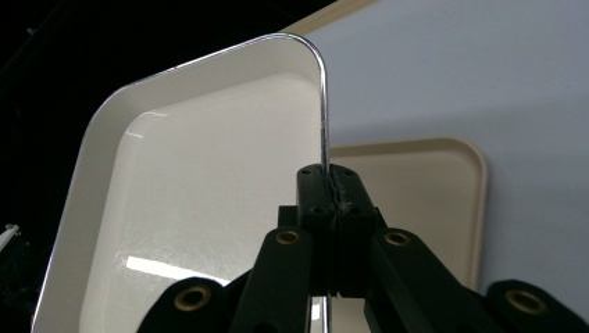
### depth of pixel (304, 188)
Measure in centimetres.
9.1

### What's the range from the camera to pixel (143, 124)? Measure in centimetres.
24.1

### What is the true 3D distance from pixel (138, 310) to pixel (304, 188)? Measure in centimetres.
16.2

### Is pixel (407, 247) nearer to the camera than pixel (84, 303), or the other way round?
pixel (407, 247)

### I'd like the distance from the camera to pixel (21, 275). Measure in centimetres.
36.0

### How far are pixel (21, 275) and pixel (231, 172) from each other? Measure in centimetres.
36.1

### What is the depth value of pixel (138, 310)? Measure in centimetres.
18.8

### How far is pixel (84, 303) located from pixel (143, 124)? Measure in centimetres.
13.7

